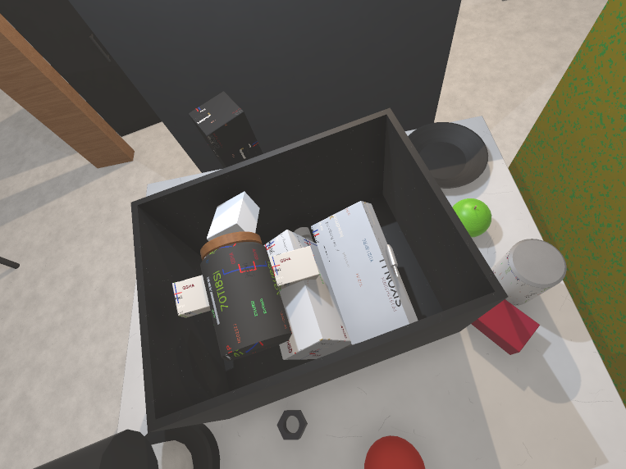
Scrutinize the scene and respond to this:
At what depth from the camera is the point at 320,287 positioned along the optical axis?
1.585 ft

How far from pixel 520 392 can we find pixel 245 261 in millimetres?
449

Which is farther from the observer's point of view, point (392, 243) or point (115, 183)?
point (115, 183)

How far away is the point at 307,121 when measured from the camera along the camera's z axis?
3.304 feet

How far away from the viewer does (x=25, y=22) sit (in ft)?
4.401

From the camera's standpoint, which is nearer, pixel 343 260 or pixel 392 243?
pixel 343 260

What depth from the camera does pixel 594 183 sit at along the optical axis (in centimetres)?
63.6

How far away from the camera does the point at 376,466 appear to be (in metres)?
0.429

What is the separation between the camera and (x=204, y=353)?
52.0 cm

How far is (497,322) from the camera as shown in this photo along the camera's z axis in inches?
19.84

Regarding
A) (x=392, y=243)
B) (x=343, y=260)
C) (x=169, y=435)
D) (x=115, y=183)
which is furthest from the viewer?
(x=115, y=183)

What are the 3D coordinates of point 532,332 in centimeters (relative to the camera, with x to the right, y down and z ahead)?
(32.4, 14.5, 49.1)

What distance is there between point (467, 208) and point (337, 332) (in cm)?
31.1

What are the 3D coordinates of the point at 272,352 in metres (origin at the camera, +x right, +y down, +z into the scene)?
(-0.069, 0.201, 0.575)

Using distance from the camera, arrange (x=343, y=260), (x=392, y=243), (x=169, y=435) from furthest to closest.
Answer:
1. (x=392, y=243)
2. (x=169, y=435)
3. (x=343, y=260)

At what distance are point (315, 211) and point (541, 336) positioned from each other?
0.429 m

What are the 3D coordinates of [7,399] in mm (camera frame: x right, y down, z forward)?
(-1218, 658, 1356)

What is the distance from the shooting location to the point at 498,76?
1.670 metres

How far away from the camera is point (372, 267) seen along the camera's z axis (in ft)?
1.500

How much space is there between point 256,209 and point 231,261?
134 mm

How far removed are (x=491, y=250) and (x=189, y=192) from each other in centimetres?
51.7

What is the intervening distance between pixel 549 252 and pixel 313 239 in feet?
1.254
